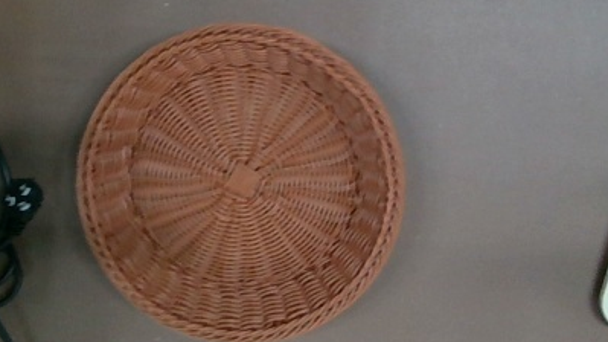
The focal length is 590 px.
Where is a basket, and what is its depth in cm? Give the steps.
Pixel: (241, 180)
Edges: (78, 184), (403, 184)
Apparent size = 403 - 78 = 325 px
Real size ≈ 28.7 cm
Depth = focal length · real size / apparent size = 590 · 28.7 / 325 = 52.1 cm
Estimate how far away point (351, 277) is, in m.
0.541
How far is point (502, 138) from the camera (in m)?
0.571
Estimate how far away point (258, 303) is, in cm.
56.2
